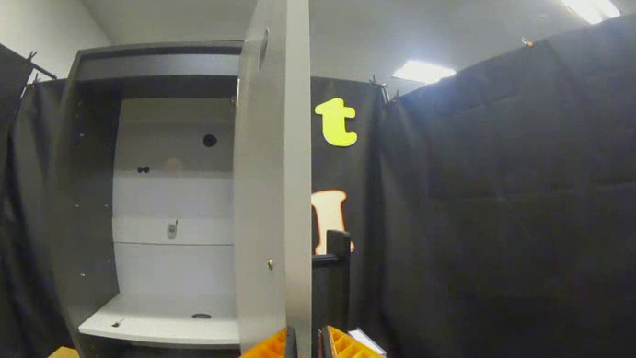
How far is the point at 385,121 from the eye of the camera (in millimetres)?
1521

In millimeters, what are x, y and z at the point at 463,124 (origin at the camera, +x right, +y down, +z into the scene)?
(556, -247, 1049)

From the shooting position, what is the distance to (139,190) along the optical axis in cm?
69.6

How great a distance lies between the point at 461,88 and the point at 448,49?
2.07m

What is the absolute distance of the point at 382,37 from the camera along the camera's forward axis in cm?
252.8

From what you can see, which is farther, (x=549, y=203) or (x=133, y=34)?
(x=133, y=34)

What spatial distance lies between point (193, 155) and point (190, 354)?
630mm

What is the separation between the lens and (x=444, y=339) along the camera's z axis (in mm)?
921

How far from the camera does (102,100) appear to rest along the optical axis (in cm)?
56.8

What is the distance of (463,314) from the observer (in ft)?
2.91

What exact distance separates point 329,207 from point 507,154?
0.77m

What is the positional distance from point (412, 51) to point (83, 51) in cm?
299.4

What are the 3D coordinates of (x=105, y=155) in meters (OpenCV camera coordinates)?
(-0.530, -0.078, 0.621)

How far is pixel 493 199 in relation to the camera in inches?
35.05

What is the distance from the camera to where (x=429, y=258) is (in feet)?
3.60

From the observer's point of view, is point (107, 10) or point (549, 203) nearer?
point (549, 203)

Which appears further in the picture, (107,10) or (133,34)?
(133,34)
